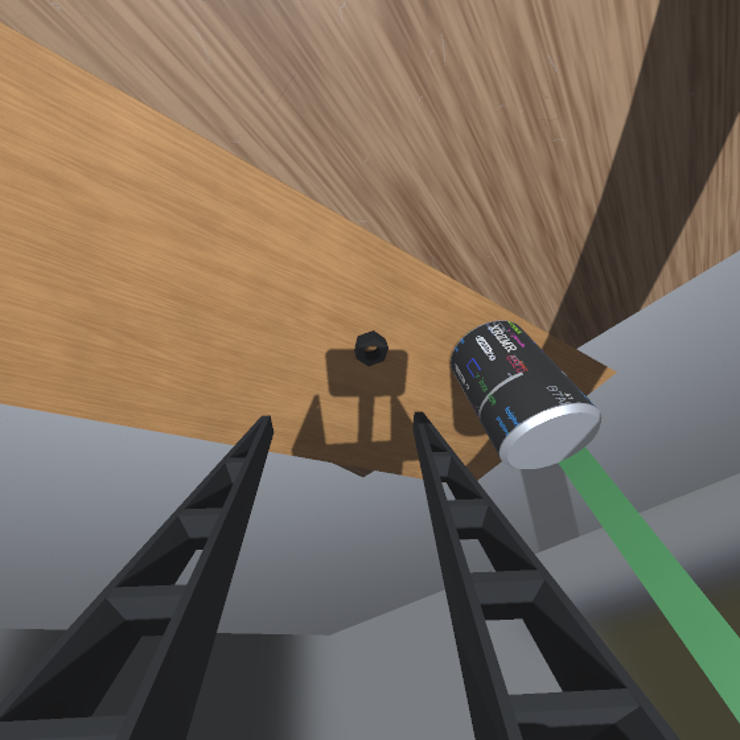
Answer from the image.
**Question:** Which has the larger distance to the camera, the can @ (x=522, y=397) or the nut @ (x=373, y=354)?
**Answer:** nut

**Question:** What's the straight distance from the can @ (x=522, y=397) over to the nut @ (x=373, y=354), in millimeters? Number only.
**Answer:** 124

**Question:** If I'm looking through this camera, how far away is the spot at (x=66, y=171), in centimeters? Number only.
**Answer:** 16.8

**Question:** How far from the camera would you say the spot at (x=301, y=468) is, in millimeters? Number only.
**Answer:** 1841

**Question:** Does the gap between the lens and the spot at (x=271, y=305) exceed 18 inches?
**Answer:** nope

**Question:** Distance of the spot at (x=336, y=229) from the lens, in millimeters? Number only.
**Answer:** 209

